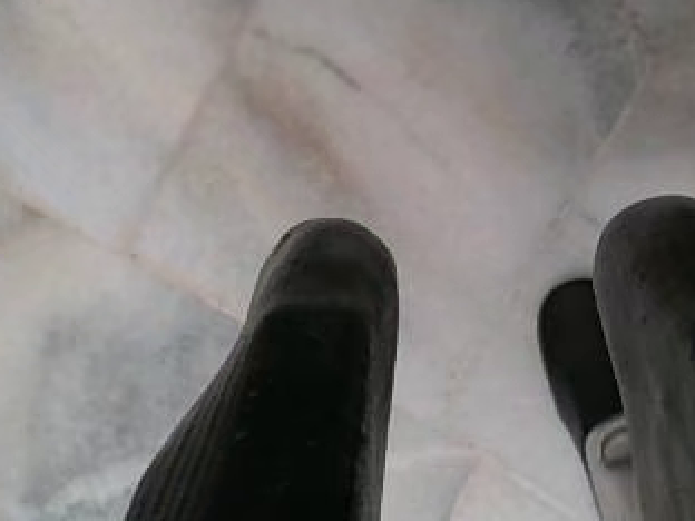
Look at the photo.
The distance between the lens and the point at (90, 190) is 729 mm.
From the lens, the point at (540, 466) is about 666 mm away.
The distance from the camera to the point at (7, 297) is 748 mm.
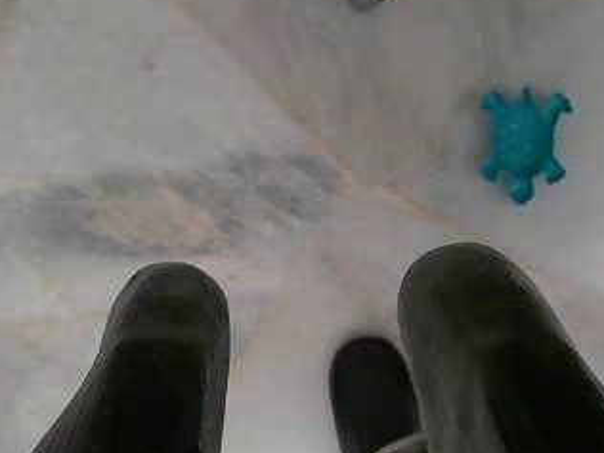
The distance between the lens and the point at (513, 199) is 618 mm.
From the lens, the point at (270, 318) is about 622 mm away.
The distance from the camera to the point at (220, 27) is 632 mm.
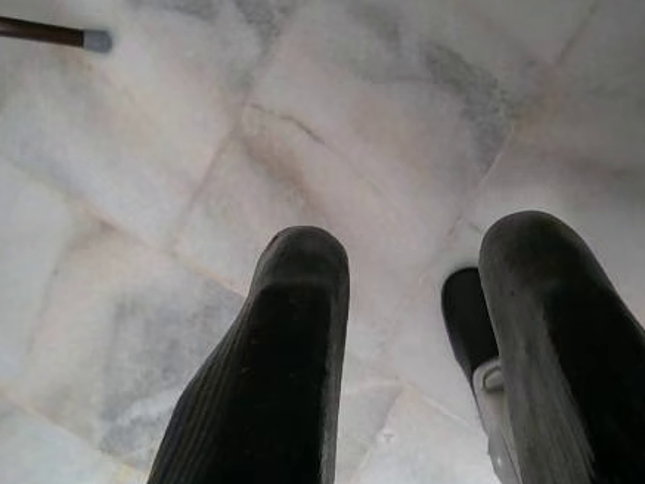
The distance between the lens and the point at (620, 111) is 615 mm.
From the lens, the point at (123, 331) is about 739 mm away.
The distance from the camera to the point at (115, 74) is 733 mm.
